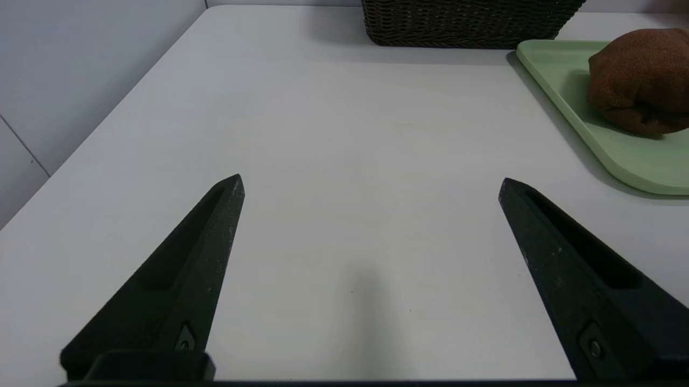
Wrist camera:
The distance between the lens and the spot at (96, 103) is 325 mm.
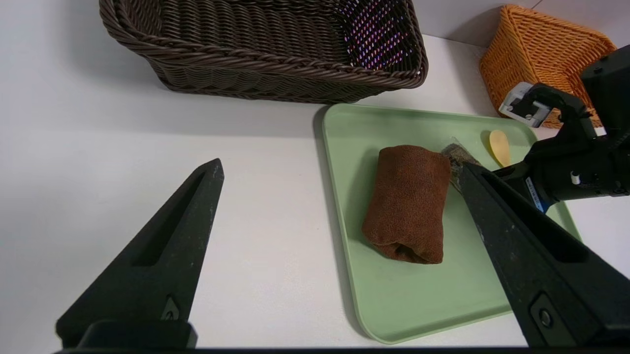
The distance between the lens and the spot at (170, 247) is 80 mm.
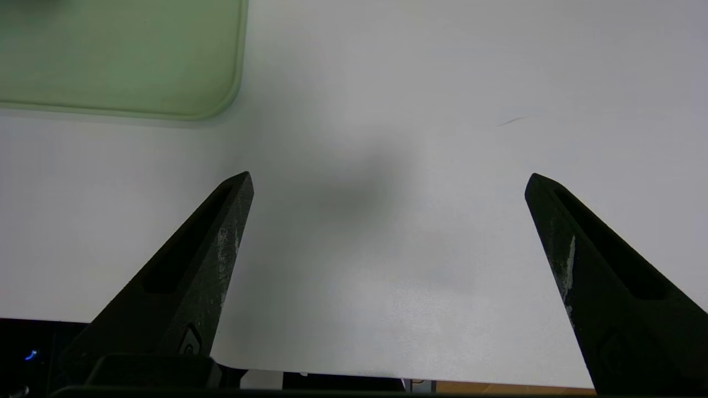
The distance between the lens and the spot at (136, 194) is 252 mm.
